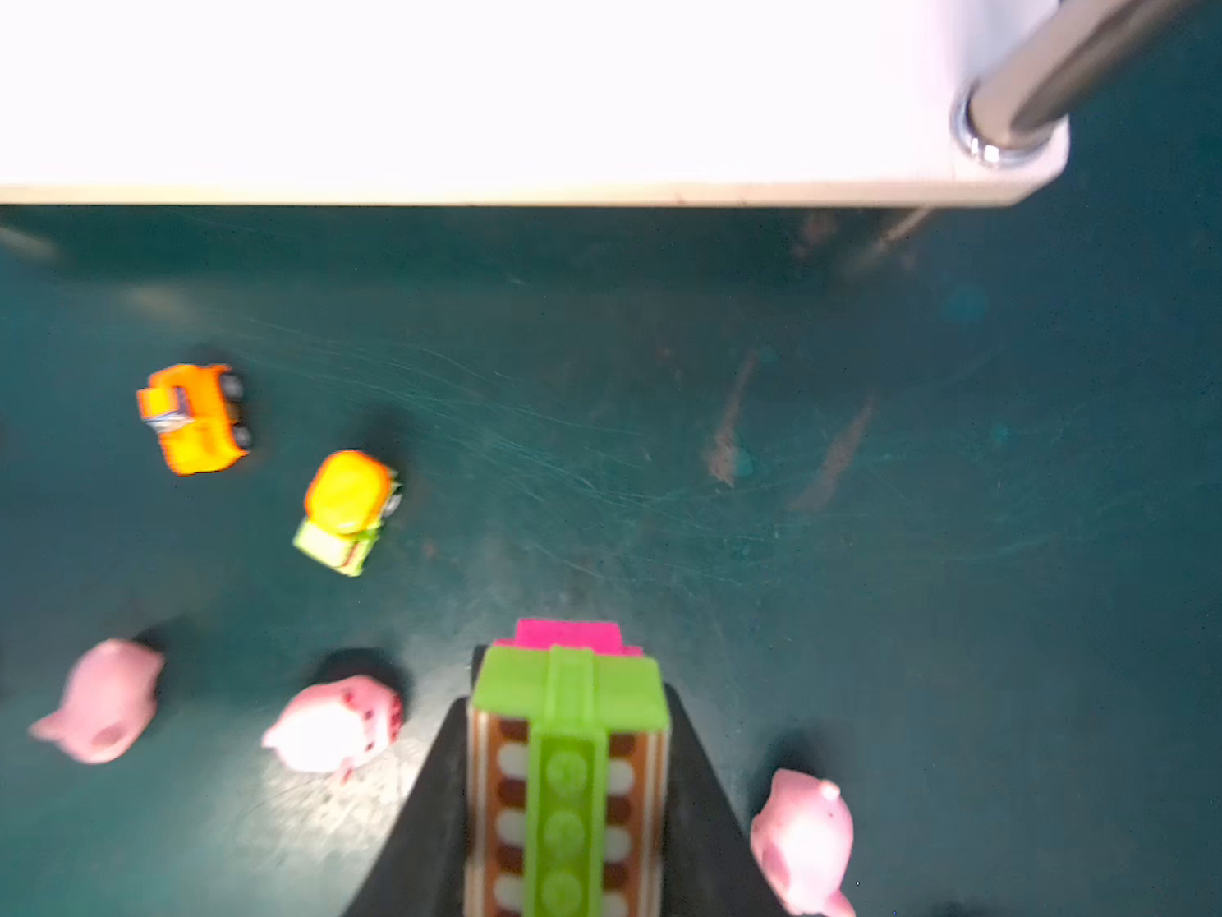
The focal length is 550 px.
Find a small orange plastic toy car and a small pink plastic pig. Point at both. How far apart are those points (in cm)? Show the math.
Small orange plastic toy car: pixel (190, 403), depth ≈ 24.1 cm
Small pink plastic pig: pixel (103, 716), depth ≈ 23.1 cm
Offset in the image plane ≈ 12.6 cm
Depth offset = 24.1 - 23.1 = 1.0 cm
Total distance = sqrt(offset in the image plane^2 + depth offset^2) = sqrt(12.6^2 + 1.0^2) = 12.6 cm
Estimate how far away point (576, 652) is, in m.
0.084
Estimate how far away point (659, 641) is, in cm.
23.5
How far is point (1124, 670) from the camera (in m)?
0.219
